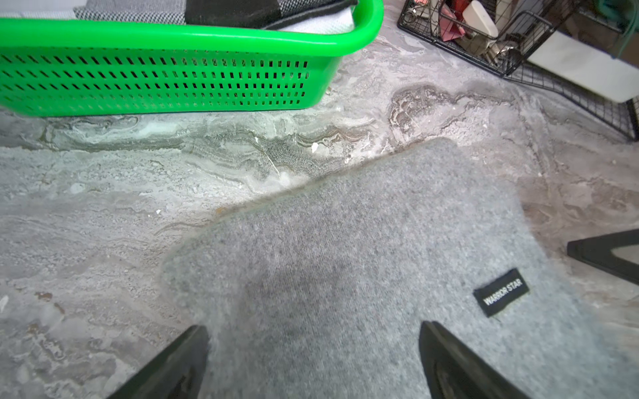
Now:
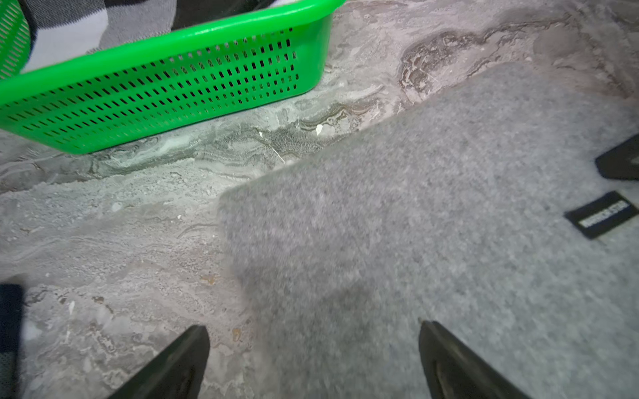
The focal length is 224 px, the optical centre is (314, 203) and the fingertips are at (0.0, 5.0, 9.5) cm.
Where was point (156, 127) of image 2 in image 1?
[141, 107]
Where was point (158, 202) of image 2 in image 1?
[133, 191]
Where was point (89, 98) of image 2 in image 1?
[70, 62]
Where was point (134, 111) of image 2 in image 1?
[121, 87]
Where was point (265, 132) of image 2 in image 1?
[261, 138]
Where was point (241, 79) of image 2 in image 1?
[249, 84]
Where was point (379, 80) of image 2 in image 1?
[372, 114]
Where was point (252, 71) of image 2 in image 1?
[263, 80]
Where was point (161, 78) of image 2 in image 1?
[156, 63]
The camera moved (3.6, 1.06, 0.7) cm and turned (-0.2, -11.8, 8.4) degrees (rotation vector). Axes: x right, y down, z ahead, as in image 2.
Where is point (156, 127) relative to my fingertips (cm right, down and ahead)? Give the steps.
Same point in image 1: (141, 107)
Lens distortion: small
With the camera's turn undone = (141, 107) rotated by (0.2, 11.8, -8.4) degrees = (195, 138)
Parallax in x = 195 - 156 = 39 px
Pixels from centre = 195 - 314 = -119 px
Depth = (focal length * move right - pixels from centre * move ahead) / parallax = (224 * 3.6 - (-119) * 0.7) / 39 = (806.4 - (-83.3)) / 39 = 889.7 / 39 = 22.8 cm
Right of the camera ~ -16.1 cm
Down from the camera ~ -7.3 cm
Offset = (right, down, depth) - fingertips = (-16.1, -7.3, 22.8) - (0.0, 5.0, 9.5) = (-16.1, -12.3, 13.3) cm
Between the fingers? no
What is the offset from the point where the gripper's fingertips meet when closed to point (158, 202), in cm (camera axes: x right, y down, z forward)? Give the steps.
Same point in image 1: (133, 191)
Lens distortion: small
With the camera's turn undone = (133, 191) rotated by (0.2, 11.8, -8.4) degrees = (199, 212)
Parallax in x = 199 - 158 = 41 px
Pixels from centre = 199 - 314 = -115 px
Depth = (focal length * move right - pixels from centre * move ahead) / parallax = (224 * 3.6 - (-115) * 0.7) / 41 = (806.4 - (-80.5)) / 41 = 886.9 / 41 = 21.6 cm
Right of the camera = (x - centre x) * depth / focal length = (158 - 314) * 21.6 / 224 = -15.0 cm
Down from the camera = (y - centre y) * depth / focal length = (202 - 203) * 21.6 / 224 = -0.1 cm
Offset = (right, down, depth) - fingertips = (-15.0, -0.1, 21.6) - (0.0, 5.0, 9.5) = (-15.0, -5.1, 12.1) cm
Between the fingers? no
